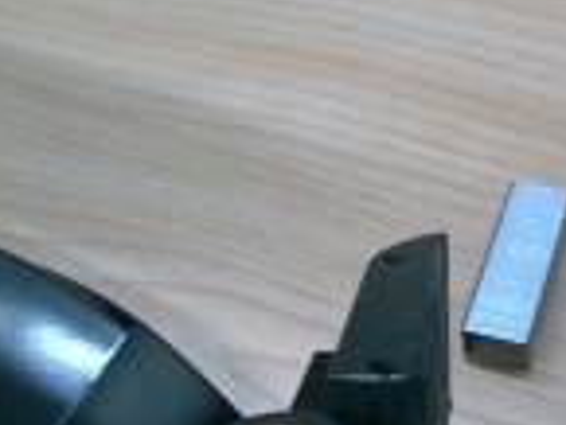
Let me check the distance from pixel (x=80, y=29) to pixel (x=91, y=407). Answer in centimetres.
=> 11.9
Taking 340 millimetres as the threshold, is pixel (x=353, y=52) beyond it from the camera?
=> no
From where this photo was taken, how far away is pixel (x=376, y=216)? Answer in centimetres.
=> 17.7
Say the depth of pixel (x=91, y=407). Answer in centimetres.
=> 15.2
